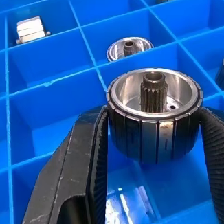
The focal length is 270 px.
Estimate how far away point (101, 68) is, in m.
0.15
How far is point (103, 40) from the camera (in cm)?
18.7
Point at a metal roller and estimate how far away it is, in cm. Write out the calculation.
Location: (153, 107)
Edge pixels: (154, 69), (154, 163)
Size in the image = 163 - 69 = 94 px
Actual size ≈ 3.4 cm
Depth = focal length × actual size / size in the image = 270 × 3.4 / 94 = 9.8 cm
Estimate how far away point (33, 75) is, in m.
0.18
